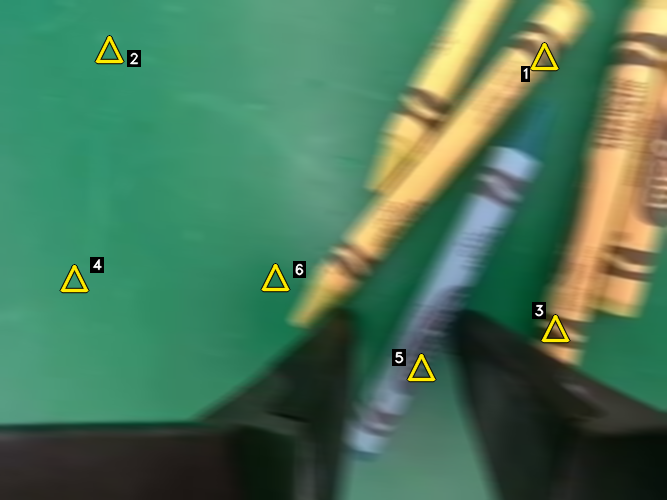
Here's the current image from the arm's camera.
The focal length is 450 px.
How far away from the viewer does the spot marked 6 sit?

Approximately 0.110 meters.

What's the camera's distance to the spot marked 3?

Approximately 0.094 meters.

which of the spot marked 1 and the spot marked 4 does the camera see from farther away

The spot marked 4.

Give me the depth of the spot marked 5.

Approximately 0.101 meters.

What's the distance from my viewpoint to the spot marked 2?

Approximately 0.113 meters.

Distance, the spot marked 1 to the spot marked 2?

Approximately 0.101 meters.

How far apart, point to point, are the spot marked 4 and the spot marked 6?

Approximately 0.055 meters.

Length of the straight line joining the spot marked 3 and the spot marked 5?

Approximately 0.030 meters.

